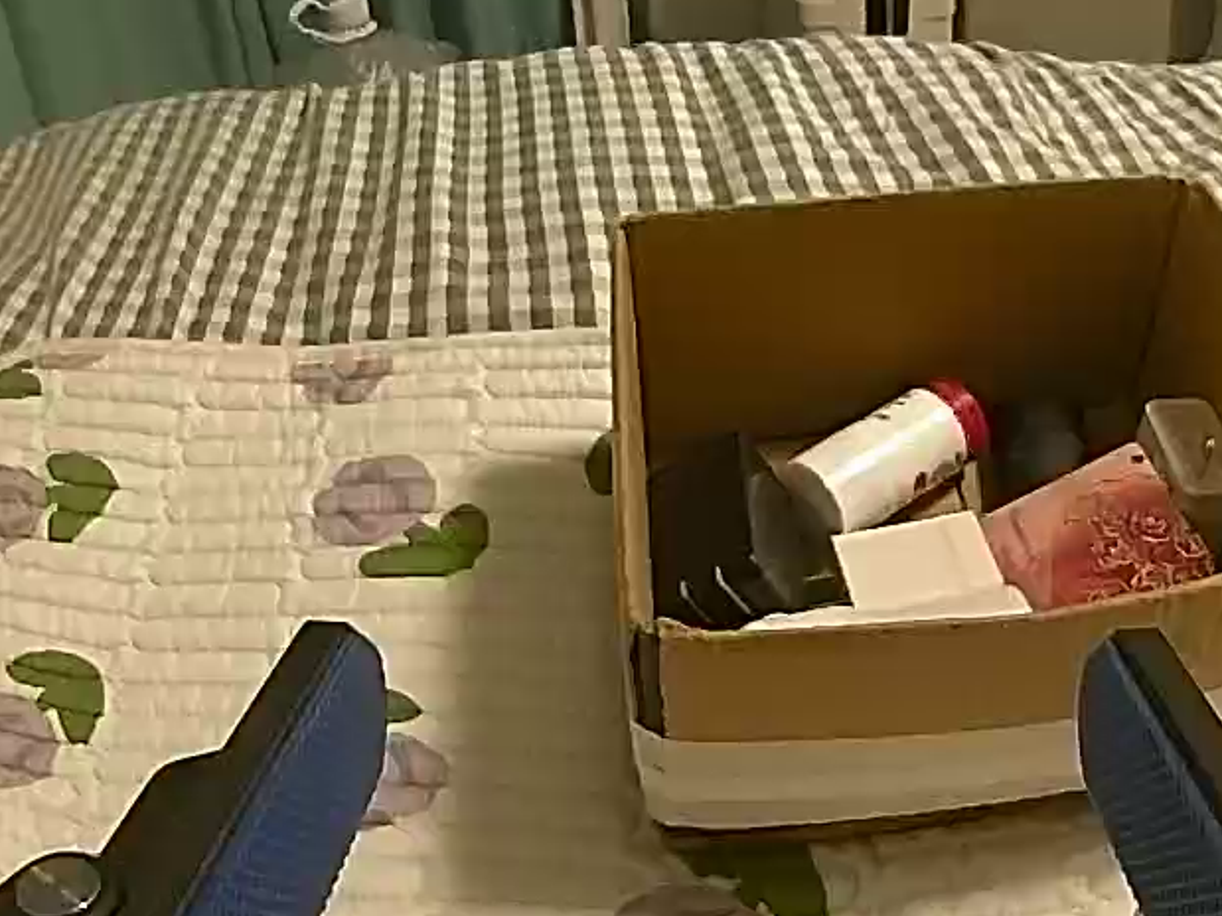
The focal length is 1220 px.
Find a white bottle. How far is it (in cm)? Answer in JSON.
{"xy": [887, 453], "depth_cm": 42.9}
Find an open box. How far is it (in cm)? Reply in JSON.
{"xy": [972, 699], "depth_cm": 29.5}
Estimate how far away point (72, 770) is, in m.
0.349
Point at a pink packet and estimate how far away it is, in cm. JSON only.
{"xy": [1100, 541], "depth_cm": 38.6}
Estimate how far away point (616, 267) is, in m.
0.400
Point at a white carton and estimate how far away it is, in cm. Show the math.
Pixel: (916, 571)
Endpoints: (843, 581), (996, 561)
Apparent size = √((996 − 843)² + (581 − 561)²) = 154 px
Physical size ≈ 5.2 cm
Distance from the camera = focal length × physical size / apparent size = 1220 × 5.2 / 154 = 41.2 cm
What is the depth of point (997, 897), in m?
0.325
